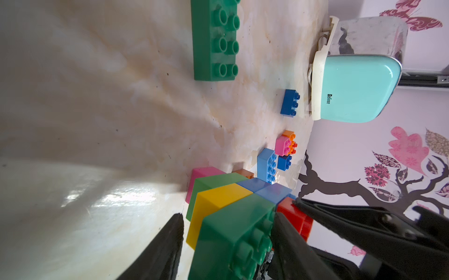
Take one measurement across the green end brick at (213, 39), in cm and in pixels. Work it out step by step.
Physical span ≈ 3.4 cm
Opposite edges: (192, 40), (236, 39)
Apparent span = √((236 - 192)² + (40 - 39)²) = 44 px
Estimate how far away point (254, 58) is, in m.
0.193
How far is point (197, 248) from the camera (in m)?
0.075
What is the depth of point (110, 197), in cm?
9.3
